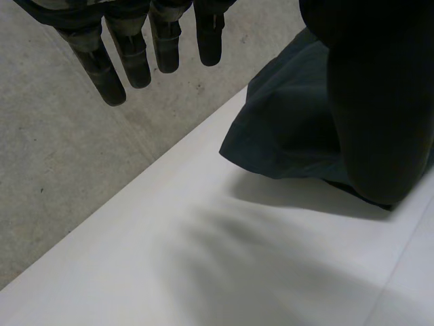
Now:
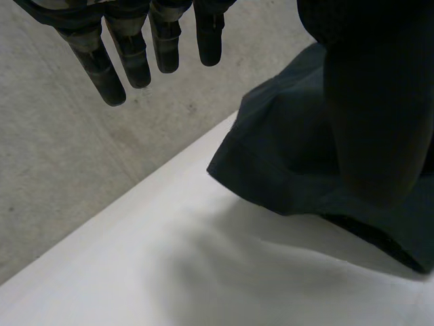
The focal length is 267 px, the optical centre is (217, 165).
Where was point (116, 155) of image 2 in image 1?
[132, 137]
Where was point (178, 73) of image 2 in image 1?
[184, 55]
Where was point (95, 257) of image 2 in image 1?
[129, 229]
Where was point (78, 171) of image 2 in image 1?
[98, 153]
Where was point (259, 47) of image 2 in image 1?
[263, 23]
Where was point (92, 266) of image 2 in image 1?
[128, 237]
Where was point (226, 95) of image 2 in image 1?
[232, 73]
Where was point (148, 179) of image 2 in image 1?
[164, 158]
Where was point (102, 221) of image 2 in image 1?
[125, 198]
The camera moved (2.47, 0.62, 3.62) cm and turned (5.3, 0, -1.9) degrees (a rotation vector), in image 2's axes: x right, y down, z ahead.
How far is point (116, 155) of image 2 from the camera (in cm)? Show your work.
Match in image 1: (132, 137)
Lens distortion: small
Corrected for the turn = (132, 137) rotated by (-5.3, 0, 1.9) degrees = (133, 159)
Parallax in x = 133 - 116 = 17 px
Pixels from centre = 133 - 217 = -84 px
Depth = (focal length * move right - pixels from centre * move ahead) / parallax = (267 * 2.47 - (-84) * 3.62) / 17 = (659.49 - (-304.08)) / 17 = 963.57 / 17 = 56.7 cm
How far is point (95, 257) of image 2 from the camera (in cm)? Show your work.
Match in image 1: (129, 229)
Lens distortion: small
Corrected for the turn = (129, 229) rotated by (-5.3, 0, 1.9) degrees = (124, 253)
Parallax in x = 124 - 95 = 29 px
Pixels from centre = 124 - 217 = -93 px
Depth = (focal length * move right - pixels from centre * move ahead) / parallax = (267 * 2.47 - (-93) * 3.62) / 29 = (659.49 - (-336.66)) / 29 = 996.15 / 29 = 34.4 cm
